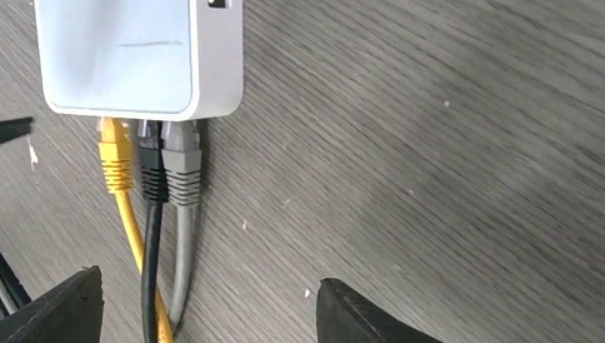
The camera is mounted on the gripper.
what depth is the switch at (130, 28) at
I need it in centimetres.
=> Roughly 18.9 centimetres.
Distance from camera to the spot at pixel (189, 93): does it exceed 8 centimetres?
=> Yes
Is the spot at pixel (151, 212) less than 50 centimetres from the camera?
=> Yes
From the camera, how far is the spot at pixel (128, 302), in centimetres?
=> It's 25.7 centimetres away.
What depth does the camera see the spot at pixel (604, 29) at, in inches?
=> It's 5.1 inches away.
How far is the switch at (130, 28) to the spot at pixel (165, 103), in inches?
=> 1.2 inches or so.
